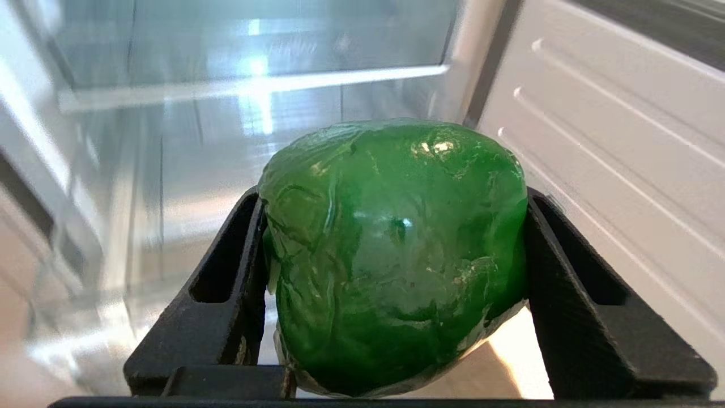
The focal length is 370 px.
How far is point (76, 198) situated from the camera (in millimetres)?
474

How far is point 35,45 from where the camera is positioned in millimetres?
353

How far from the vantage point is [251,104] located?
501 mm

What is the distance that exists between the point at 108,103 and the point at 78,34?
0.253ft

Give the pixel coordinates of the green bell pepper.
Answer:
[391, 249]

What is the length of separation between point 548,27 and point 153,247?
625 mm

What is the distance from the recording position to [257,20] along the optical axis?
1.405 feet

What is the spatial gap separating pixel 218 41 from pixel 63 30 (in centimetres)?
14.5

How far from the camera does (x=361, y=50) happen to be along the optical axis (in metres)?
0.52

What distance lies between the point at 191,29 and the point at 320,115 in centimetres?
21.1

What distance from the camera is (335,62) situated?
51.2cm

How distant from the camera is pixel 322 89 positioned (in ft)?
1.76

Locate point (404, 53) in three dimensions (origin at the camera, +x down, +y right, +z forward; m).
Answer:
(-0.230, 0.061, 0.550)

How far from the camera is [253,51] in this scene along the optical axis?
45.2 cm

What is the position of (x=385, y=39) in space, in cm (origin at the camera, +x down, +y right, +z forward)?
(-23.8, 3.0, 52.2)
